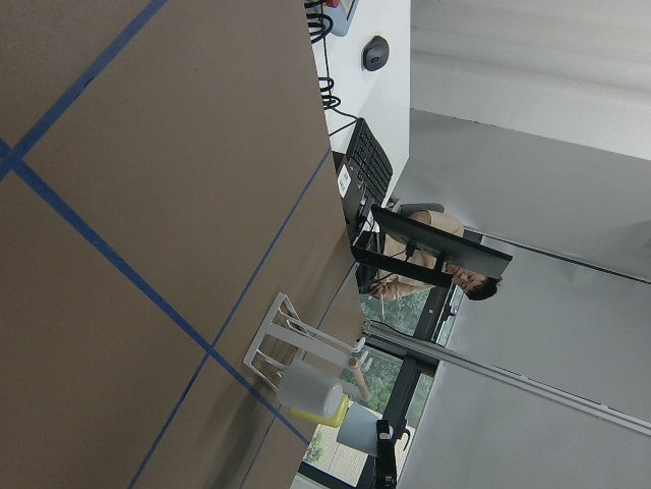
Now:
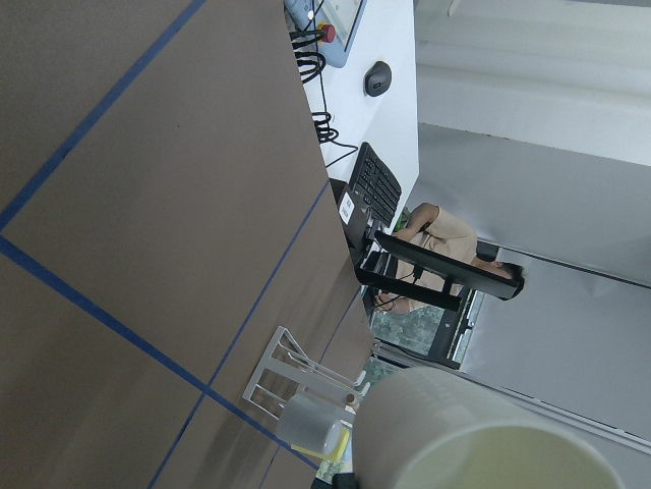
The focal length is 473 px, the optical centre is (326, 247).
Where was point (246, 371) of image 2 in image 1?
[247, 335]
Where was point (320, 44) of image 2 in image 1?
[325, 8]
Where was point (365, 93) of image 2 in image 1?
[363, 67]
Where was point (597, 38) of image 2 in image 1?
[584, 29]
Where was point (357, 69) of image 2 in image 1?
[357, 41]
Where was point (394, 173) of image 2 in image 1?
[386, 153]
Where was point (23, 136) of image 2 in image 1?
[49, 57]
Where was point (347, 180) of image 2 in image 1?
[344, 154]
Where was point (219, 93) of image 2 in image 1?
[234, 40]
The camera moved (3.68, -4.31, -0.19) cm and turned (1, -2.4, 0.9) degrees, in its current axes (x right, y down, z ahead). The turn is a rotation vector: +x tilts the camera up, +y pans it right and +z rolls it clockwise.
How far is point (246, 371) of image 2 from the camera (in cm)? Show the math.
Match in image 1: (247, 335)
Lens distortion: small
Without the rotation = (247, 335) rotated by (-1, 2.4, -0.9) degrees = (268, 344)
Shift in y = 344 - 371 = -27 px
Pixels from centre = 344 - 247 = 97 px
Depth = (focal length × move down - pixels from centre × move ahead) / shift = (473 × (-4.31) - 97 × (-0.19)) / (-27) = (-2038.63 - (-18.43)) / (-27) = -2020.2 / (-27) = 74.8 cm
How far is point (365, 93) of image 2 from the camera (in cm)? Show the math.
Match in image 1: (363, 67)
Lens distortion: small
Without the rotation = (363, 67) rotated by (-1, 2.4, -0.9) degrees = (380, 75)
Shift in y = 75 - 93 = -18 px
Pixels from centre = 75 - 247 = -172 px
Depth = (focal length × move down - pixels from centre × move ahead) / shift = (473 × (-4.31) - (-172) × (-0.19)) / (-18) = (-2038.63 - 32.68) / (-18) = -2071.31 / (-18) = 115.1 cm
